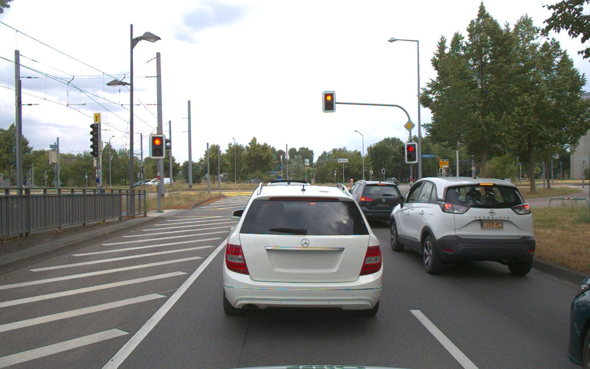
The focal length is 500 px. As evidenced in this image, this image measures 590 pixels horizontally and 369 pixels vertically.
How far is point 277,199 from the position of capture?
199 inches

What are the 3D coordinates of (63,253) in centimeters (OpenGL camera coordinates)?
(-470, -137, -988)

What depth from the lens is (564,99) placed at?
36788mm

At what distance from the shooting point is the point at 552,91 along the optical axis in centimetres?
3764

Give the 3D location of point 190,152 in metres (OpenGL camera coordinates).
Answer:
(-11.16, 2.76, -50.60)

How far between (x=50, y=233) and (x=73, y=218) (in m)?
1.24

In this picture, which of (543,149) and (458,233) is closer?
(458,233)

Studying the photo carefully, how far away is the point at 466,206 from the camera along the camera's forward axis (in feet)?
26.2

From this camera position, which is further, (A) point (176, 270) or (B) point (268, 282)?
(A) point (176, 270)

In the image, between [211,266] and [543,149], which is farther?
[543,149]

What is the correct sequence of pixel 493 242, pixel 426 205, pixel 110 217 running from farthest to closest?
pixel 110 217
pixel 426 205
pixel 493 242

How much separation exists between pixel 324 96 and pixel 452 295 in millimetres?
18810

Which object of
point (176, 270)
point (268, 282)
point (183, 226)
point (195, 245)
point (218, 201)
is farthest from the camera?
point (218, 201)

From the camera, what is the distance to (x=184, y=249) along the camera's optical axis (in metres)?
10.7

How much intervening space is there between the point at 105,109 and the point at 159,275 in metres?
15.2

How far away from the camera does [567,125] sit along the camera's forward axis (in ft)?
123

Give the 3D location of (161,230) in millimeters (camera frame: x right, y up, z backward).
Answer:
(-4010, -1365, -14393)

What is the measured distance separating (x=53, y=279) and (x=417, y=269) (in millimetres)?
5845

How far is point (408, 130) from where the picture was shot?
24.7m

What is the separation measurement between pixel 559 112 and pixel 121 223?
33.9 m

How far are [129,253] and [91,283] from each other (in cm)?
299

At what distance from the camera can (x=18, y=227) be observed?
31.6ft

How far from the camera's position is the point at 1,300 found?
616 centimetres
